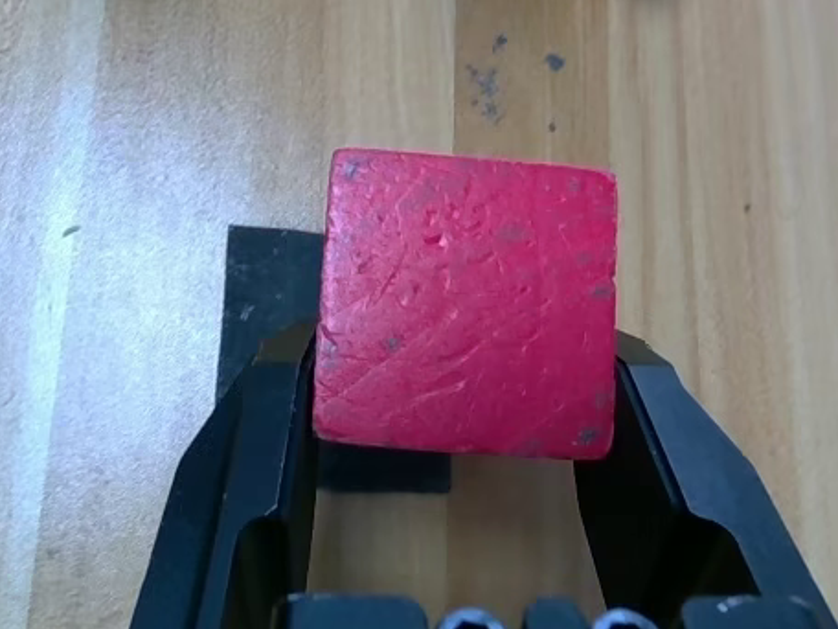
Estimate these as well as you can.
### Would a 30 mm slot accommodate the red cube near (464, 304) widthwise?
No

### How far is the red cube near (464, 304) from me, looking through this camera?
10.0 cm

